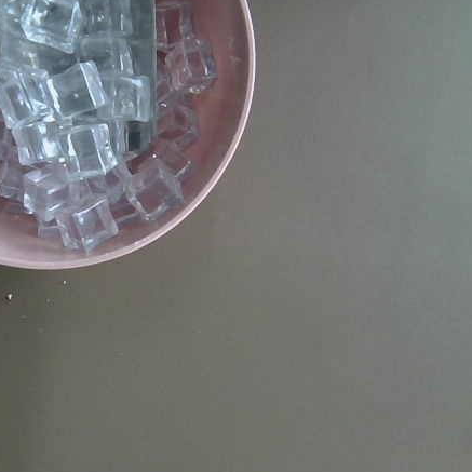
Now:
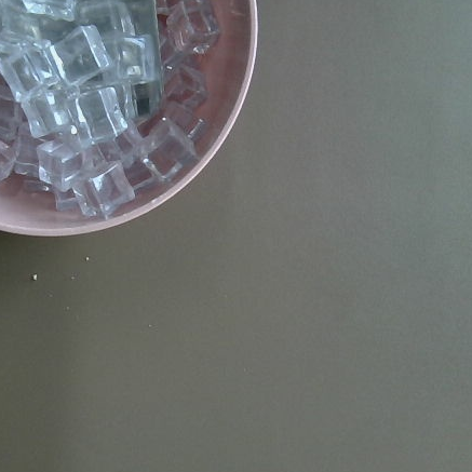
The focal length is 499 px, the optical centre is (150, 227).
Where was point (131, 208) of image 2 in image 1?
[113, 248]
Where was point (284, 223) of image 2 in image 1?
[263, 264]
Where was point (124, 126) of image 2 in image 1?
[114, 164]
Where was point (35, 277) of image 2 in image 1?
[9, 296]
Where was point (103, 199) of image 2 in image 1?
[85, 232]
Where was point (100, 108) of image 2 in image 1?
[91, 144]
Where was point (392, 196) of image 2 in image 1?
[370, 246]
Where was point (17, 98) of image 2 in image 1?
[8, 125]
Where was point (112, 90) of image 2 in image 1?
[105, 126]
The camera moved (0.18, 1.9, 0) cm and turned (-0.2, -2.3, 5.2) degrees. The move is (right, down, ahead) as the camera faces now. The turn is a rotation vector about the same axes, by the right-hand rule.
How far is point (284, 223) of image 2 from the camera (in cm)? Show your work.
In image 1: (263, 264)
Lens distortion: small
Without the rotation = (263, 264) rotated by (0.2, 2.3, -5.2) degrees = (287, 251)
Parallax in y = 251 - 223 = 28 px
Pixels from centre = 251 - 227 = 24 px
Depth = (focal length · move down - pixels from centre · move ahead) / parallax = (499 · 1.9 - 24 · 0) / 28 = (948.1 - 0) / 28 = 948.1 / 28 = 33.9 cm
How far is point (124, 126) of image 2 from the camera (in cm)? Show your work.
In image 1: (114, 164)
Lens distortion: small
Without the rotation = (114, 164) rotated by (0.2, 2.3, -5.2) degrees = (128, 165)
Parallax in y = 165 - 126 = 39 px
Pixels from centre = 165 - 227 = -62 px
Depth = (focal length · move down - pixels from centre · move ahead) / parallax = (499 · 1.9 - (-62) · 0) / 39 = (948.1 - 0) / 39 = 948.1 / 39 = 24.3 cm
